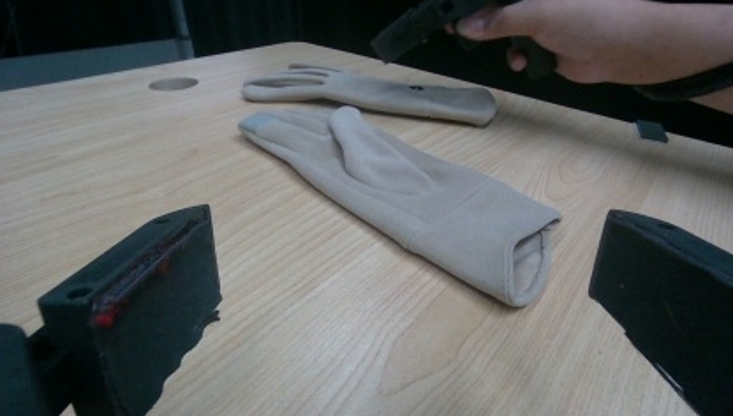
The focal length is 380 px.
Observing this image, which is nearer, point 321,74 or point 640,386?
point 640,386

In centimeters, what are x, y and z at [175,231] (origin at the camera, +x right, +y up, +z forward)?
(-3.8, -0.5, 7.6)

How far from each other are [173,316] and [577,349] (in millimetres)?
152

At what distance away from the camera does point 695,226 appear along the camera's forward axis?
0.750ft

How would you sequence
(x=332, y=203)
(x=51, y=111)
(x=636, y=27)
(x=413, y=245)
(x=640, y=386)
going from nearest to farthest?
(x=640, y=386)
(x=413, y=245)
(x=332, y=203)
(x=636, y=27)
(x=51, y=111)

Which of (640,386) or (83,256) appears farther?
(83,256)

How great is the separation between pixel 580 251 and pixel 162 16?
990 mm

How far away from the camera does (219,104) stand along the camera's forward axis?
369 millimetres

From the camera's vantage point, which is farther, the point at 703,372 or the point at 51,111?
the point at 51,111

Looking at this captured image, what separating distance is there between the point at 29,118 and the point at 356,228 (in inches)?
12.39

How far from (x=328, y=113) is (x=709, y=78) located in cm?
28.4

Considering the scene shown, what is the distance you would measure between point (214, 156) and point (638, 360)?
10.86 inches

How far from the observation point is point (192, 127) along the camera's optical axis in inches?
12.70

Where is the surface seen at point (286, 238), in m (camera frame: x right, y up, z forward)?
(-0.043, -0.017, 0.206)

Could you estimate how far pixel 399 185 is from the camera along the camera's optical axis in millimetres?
253

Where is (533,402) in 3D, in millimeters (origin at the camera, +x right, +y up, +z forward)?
(59, -70, 135)

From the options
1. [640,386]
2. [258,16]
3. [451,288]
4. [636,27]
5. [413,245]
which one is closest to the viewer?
[640,386]

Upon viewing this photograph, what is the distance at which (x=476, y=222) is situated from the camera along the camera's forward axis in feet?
0.740

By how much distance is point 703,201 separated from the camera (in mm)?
251

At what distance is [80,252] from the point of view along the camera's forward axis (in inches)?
7.48

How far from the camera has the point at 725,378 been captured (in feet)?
0.203

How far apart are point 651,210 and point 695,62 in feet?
0.354

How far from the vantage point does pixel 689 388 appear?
0.068 meters
